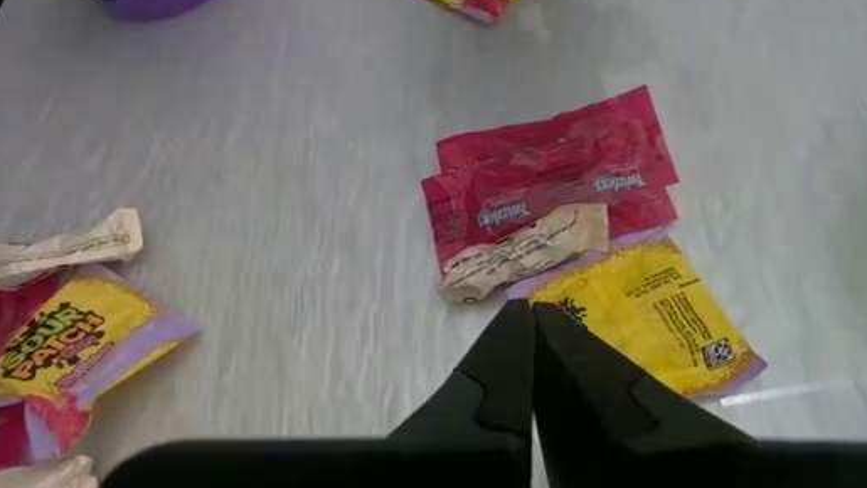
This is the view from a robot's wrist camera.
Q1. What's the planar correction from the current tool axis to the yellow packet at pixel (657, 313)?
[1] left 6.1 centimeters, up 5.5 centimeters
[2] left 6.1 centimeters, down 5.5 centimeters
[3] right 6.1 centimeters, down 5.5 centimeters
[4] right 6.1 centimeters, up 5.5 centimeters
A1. [3] right 6.1 centimeters, down 5.5 centimeters

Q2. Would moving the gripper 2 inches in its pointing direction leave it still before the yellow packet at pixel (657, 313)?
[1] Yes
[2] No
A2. [1] Yes

